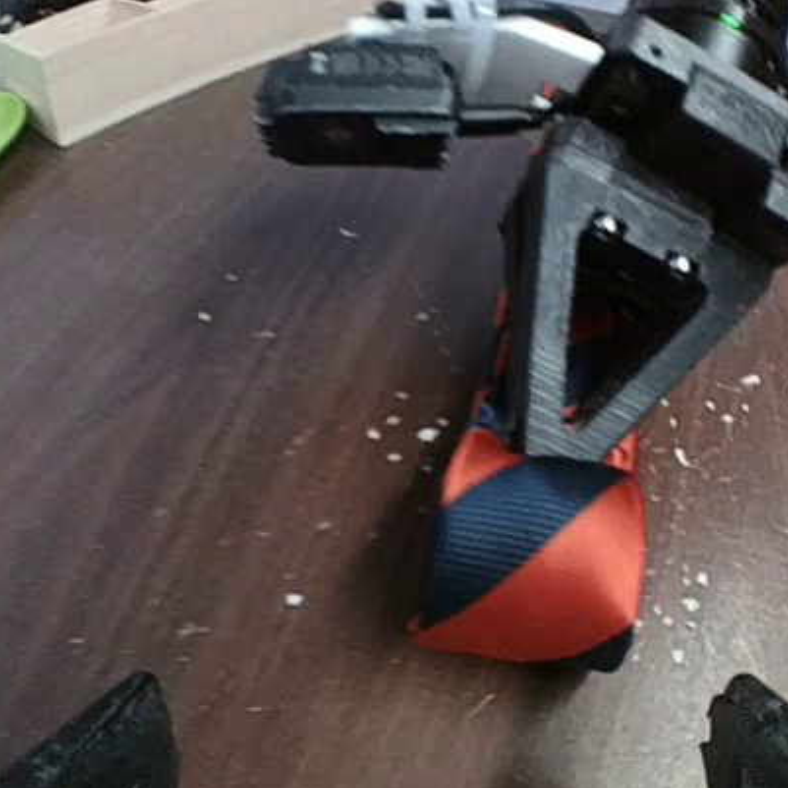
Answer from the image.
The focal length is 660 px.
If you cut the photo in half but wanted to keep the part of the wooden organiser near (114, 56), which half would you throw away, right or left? right
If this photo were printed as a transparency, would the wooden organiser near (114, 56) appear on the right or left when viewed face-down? right
